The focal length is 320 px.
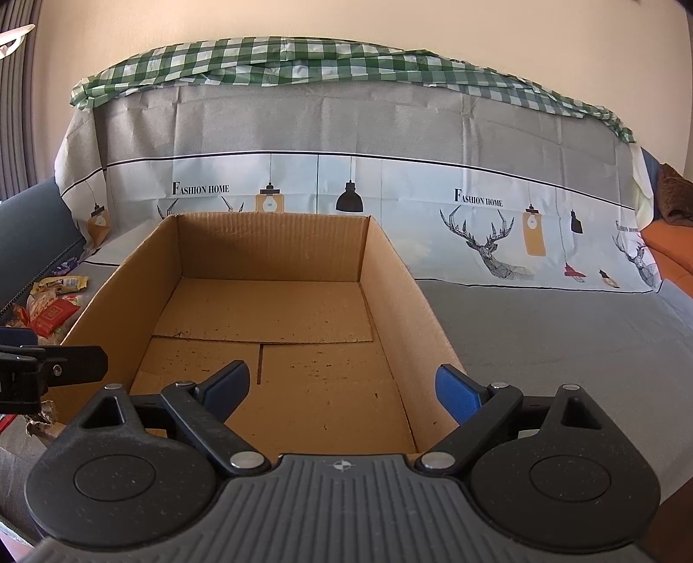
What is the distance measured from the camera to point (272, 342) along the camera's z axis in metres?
0.36

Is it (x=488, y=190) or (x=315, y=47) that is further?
(x=488, y=190)

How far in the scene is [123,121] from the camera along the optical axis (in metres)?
0.53

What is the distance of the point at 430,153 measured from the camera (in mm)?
655

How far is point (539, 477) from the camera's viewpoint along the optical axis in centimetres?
4.6

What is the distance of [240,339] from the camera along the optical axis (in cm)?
35.5

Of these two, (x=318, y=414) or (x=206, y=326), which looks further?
(x=206, y=326)

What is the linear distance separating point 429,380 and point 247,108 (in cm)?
62.9

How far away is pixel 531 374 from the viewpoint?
368mm

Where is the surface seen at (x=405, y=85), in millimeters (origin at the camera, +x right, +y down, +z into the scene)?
(139, -457, 606)

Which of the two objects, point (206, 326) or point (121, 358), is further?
point (206, 326)

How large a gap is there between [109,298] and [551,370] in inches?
21.10

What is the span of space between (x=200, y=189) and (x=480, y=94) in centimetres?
68.4

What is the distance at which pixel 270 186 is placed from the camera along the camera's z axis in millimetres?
640

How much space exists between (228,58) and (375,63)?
31.9 cm

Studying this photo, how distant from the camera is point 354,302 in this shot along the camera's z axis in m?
0.43

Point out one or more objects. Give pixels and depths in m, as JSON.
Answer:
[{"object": "grey printed cloth", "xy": [542, 329], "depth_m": 0.456}, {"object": "green checked cloth", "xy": [303, 59], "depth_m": 0.558}]

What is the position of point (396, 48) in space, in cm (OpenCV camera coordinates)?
(12.6, -57.0, 59.6)
